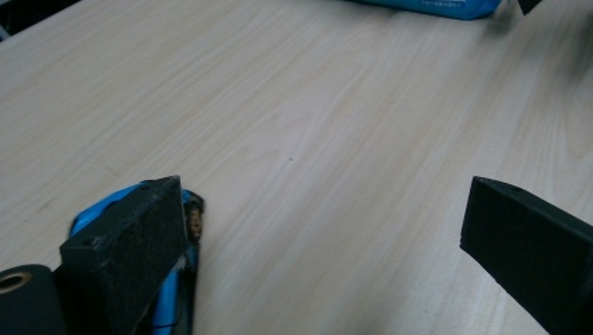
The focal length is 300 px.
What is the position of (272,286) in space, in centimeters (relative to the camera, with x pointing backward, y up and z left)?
(-16.3, -6.4, 1.3)

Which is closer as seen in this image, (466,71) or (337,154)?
(337,154)

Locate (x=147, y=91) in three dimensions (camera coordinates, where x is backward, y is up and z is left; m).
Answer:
(-0.266, 0.067, 0.131)

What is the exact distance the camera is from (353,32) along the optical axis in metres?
0.289

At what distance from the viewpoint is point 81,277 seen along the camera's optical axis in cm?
5.6

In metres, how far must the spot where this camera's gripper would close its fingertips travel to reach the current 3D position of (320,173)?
0.089

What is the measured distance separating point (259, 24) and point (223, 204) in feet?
0.680

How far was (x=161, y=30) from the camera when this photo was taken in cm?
32.3

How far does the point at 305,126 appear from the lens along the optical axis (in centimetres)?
22.6

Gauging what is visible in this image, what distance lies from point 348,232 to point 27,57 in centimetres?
37.5

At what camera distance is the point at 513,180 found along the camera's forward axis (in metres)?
0.186

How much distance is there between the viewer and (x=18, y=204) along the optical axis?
0.210m

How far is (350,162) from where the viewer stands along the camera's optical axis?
0.205 meters

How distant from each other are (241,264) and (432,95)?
0.186 meters

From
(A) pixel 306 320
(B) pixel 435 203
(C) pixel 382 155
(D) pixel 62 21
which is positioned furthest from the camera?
(D) pixel 62 21

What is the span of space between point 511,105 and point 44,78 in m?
0.410

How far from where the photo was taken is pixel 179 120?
0.794 feet

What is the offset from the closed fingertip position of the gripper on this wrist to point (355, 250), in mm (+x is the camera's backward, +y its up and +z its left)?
(-57, -39, -24)

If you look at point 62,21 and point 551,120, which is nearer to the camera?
point 551,120

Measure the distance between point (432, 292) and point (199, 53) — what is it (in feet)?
0.901

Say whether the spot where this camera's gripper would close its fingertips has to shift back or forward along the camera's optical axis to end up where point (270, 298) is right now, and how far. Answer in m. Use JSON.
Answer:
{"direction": "forward", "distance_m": 0.046}

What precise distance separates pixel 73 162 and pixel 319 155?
0.185 m

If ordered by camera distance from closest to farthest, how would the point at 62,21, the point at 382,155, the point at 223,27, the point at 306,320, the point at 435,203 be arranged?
the point at 306,320
the point at 435,203
the point at 382,155
the point at 223,27
the point at 62,21

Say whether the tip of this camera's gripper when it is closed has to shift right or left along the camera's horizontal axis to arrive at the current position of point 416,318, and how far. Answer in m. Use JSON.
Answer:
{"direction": "right", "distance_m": 0.049}

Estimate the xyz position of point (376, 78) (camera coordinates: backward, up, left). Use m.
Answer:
(-0.249, 0.073, -0.066)

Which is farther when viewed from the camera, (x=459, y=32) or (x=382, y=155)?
(x=459, y=32)

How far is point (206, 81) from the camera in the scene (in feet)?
0.874
